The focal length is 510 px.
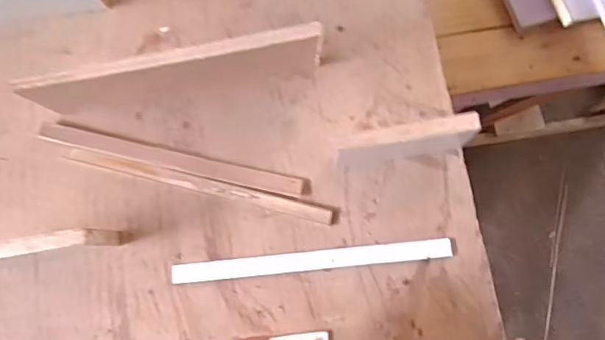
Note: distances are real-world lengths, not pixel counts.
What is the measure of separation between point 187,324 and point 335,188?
0.22m

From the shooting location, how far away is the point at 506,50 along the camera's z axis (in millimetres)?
764

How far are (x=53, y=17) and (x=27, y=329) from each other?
37.0 cm

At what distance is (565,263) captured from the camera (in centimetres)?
119.8

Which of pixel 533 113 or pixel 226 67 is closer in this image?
pixel 226 67

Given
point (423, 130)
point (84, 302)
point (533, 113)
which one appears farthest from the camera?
point (533, 113)

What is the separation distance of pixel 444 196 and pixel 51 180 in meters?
0.45

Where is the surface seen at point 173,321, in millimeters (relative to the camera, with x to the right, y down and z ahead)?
(-143, 167, 559)

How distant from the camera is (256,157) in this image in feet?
1.94

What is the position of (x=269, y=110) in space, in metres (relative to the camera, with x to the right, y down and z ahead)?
(-0.040, -0.071, 0.598)

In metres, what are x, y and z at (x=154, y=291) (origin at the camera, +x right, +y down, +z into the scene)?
(-0.164, 0.136, 0.564)

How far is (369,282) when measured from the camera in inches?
22.08

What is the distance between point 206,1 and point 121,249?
0.32m

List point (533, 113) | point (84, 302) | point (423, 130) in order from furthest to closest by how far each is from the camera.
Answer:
point (533, 113)
point (84, 302)
point (423, 130)

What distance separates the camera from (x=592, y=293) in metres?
1.19

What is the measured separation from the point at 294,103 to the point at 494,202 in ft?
2.67

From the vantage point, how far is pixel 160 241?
573 millimetres

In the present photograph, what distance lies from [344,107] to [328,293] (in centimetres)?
21.4

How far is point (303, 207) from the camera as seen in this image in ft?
1.88

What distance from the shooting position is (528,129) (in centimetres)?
118.5

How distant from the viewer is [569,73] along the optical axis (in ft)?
2.45

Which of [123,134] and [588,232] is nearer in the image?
[123,134]

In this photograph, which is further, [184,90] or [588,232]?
[588,232]
